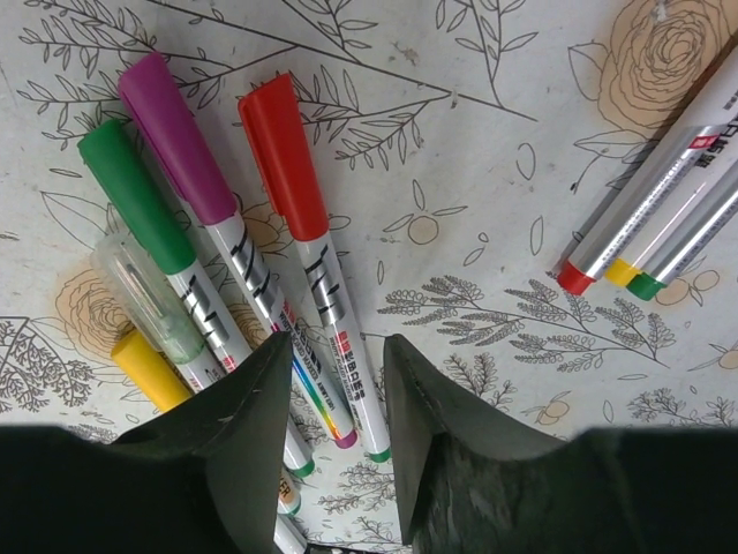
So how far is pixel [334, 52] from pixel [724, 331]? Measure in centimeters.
Roughly 16.5 cm.

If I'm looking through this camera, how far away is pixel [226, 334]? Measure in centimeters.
Roughly 15.0 cm.

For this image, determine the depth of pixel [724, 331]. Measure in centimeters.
Roughly 18.2 cm.

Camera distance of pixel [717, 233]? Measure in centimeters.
Roughly 15.9 cm.

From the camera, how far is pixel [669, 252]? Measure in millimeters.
Roughly 150 mm.

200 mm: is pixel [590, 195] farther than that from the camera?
No.

